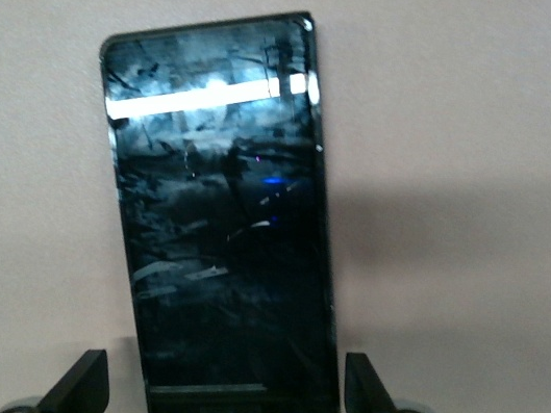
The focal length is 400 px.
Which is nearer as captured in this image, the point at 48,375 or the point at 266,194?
the point at 266,194

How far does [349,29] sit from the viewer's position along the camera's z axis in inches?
5.45

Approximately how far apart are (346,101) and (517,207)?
2.82 inches

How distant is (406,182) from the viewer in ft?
0.476

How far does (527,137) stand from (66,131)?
0.164 meters

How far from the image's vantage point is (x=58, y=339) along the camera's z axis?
155 mm

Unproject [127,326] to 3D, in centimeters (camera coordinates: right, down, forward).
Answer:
(-5.8, 4.7, 15.4)

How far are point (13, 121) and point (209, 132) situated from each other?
0.077m

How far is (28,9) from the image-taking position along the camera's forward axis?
0.138 metres

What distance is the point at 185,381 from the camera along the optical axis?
0.463 ft

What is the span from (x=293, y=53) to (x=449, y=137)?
0.062 metres

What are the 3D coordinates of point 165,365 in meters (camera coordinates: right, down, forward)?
(-0.040, 0.057, 0.141)

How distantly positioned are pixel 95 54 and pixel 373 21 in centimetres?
9.7

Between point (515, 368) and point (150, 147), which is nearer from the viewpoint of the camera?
point (150, 147)

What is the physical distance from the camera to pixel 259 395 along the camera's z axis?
0.462 ft

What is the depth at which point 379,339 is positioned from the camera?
0.153 meters

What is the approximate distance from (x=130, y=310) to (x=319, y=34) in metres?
0.123

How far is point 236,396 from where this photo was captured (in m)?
0.141

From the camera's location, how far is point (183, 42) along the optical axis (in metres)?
0.127

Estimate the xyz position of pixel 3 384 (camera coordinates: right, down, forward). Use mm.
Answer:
(-112, 73, 158)
